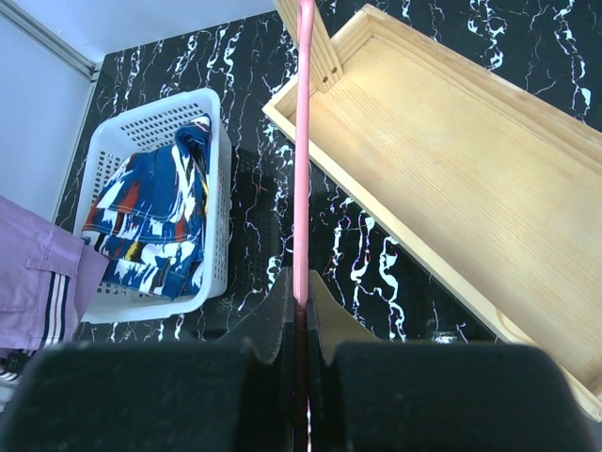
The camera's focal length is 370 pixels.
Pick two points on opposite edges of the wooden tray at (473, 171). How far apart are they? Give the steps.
Actual size ≈ 23.8 cm
Edge pixels: (419, 262), (556, 110)
Apparent size = √((556 - 419)² + (262 - 110)²) = 205 px
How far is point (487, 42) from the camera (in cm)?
53.9
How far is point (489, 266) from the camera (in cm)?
44.4
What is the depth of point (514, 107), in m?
0.461
